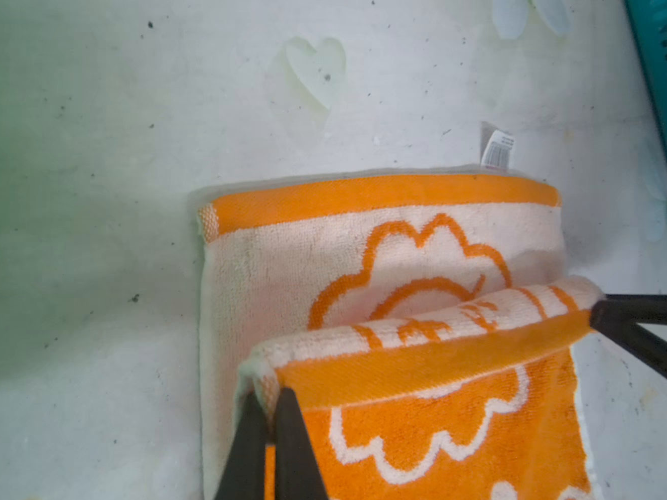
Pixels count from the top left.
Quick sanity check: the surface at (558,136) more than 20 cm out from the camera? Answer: yes
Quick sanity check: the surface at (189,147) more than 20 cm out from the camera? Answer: no
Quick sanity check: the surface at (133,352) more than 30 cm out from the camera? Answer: no
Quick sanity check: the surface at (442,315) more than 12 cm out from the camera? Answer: yes
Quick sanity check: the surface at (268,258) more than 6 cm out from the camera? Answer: yes
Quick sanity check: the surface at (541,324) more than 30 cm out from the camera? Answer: no
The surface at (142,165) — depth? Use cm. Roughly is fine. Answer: 12 cm
